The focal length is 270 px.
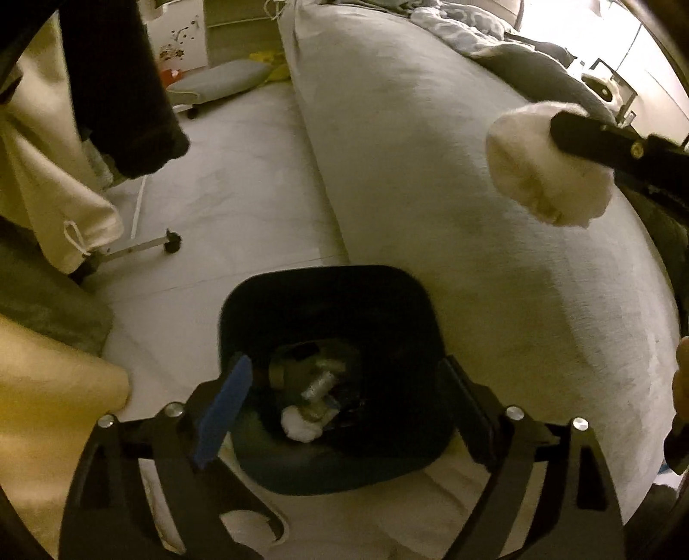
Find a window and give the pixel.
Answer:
(646, 38)

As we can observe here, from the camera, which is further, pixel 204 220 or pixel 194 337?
pixel 204 220

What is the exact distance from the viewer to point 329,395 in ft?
1.457

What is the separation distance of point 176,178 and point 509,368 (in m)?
0.865

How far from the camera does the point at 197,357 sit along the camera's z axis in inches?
18.47

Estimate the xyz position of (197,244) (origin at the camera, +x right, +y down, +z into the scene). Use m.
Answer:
(-0.345, -0.097, 0.562)

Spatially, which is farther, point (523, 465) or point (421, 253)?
point (421, 253)

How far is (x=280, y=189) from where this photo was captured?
655 millimetres

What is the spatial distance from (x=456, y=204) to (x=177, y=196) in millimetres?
712

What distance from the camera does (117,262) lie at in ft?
1.654

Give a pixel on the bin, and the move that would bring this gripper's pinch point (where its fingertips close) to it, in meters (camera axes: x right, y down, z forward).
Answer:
[331, 357], offset (-0.019, 0.099, 0.345)

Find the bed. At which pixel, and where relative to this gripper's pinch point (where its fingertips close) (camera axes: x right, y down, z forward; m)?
[430, 150], offset (0.087, -0.165, 0.095)

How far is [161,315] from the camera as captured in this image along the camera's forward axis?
0.483 m

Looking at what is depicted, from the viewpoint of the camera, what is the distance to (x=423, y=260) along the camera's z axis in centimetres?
25.7

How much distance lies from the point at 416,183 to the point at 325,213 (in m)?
0.414

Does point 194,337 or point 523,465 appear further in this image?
point 194,337

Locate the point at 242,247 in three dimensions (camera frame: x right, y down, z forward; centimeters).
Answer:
(-22.9, -8.6, 57.7)

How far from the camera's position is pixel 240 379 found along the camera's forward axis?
0.313ft

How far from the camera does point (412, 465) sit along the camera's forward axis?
0.682ft

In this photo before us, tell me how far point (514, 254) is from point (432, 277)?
92 mm
